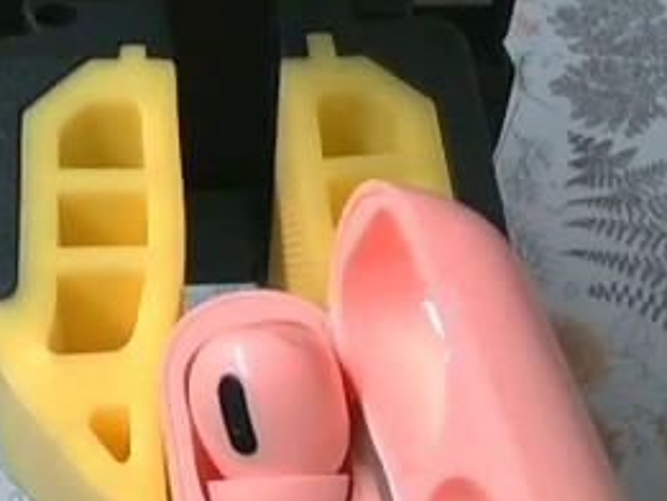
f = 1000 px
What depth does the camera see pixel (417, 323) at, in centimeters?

9.2

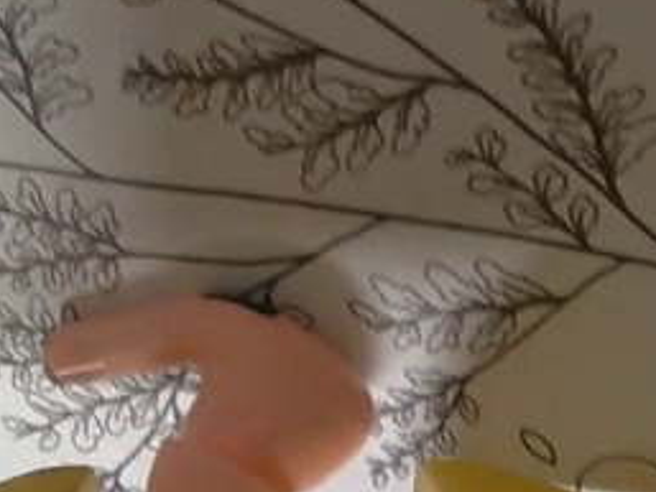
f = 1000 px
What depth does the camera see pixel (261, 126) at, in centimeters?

8.6

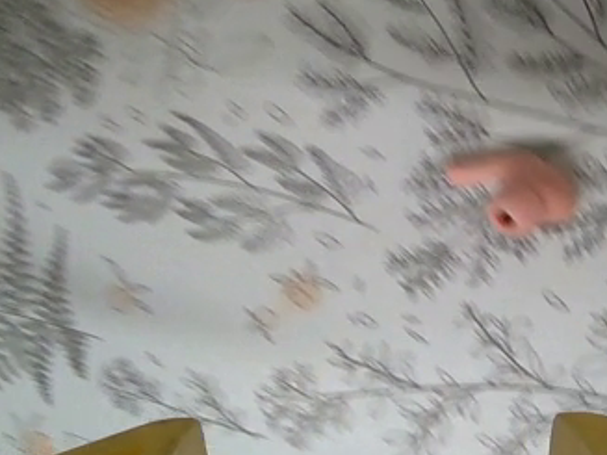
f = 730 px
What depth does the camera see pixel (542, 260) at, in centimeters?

17.3

